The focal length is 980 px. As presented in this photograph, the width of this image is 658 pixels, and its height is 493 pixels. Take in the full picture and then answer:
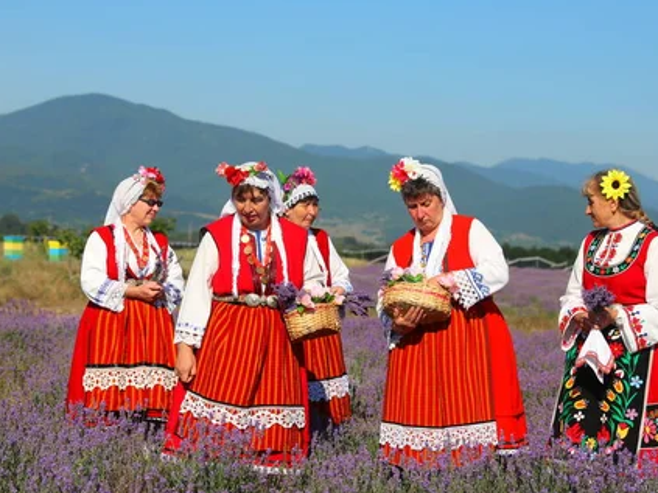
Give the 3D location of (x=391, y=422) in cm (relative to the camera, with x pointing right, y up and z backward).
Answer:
(29, -83, -463)

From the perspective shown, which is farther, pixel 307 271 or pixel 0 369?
pixel 0 369

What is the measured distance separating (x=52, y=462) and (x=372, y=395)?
11.0ft

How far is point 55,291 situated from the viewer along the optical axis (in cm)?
1693

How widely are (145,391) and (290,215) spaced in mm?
1600

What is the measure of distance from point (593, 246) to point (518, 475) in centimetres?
122

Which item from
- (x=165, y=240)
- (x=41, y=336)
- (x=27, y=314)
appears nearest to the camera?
(x=165, y=240)

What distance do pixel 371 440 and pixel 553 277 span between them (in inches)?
972

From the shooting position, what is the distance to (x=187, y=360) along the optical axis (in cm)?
479

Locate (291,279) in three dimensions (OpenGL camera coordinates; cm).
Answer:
(-18, -16, -483)

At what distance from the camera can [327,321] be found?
464 centimetres

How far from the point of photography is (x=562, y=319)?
15.3 feet

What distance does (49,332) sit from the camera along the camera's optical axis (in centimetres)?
980

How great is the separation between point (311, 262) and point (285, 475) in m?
1.10

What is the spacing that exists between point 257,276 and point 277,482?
988 millimetres

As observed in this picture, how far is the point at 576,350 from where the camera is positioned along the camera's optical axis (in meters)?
4.69

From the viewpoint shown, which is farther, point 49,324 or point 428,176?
point 49,324

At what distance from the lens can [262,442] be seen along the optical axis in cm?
463

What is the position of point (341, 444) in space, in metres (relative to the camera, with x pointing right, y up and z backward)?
(0.07, -1.09, -5.39)

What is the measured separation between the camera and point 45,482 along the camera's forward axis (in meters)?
3.78

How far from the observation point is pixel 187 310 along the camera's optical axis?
4817 mm

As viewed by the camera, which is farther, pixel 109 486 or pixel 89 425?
pixel 89 425

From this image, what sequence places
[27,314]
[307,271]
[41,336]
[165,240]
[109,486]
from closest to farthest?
[109,486] < [307,271] < [165,240] < [41,336] < [27,314]
